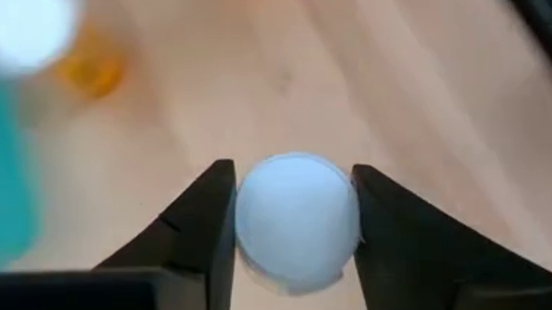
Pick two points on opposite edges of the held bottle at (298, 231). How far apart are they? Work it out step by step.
Physical size ≈ 2.8 cm
Edge pixels: (298, 152), (298, 294)
Apparent size = 294 - 152 = 142 px
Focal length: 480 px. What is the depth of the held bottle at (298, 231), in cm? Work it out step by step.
Distance from the camera = focal length × physical size / apparent size = 480 × 2.8 / 142 = 9.5 cm
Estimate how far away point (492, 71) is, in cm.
24.3
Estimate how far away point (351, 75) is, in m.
0.25
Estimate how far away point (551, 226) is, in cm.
21.9
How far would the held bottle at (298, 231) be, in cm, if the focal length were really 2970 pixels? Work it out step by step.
Distance from the camera = focal length × physical size / apparent size = 2970 × 2.8 / 142 = 58.6 cm
